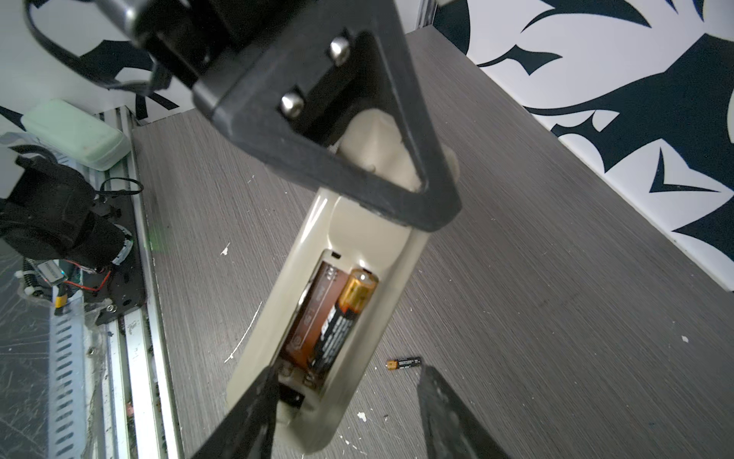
- From where this photo was taken, how far away is the batteries at [341, 318] (inches)?
- 3.7 inches
- From where this photo was taken, how far away is the remote control at [349, 227] (inches)?
- 3.7 inches
- From where this photo was taken, how far away is the spot at [67, 144] (inches)?
- 16.7 inches
